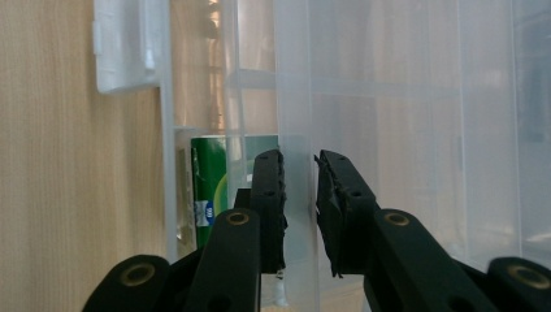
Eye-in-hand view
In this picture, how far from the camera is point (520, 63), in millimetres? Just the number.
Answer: 261
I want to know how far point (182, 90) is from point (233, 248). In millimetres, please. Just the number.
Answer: 209
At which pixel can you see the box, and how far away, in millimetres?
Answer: (298, 195), 126 mm
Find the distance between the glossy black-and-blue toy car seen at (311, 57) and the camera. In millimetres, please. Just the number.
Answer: no glossy black-and-blue toy car visible
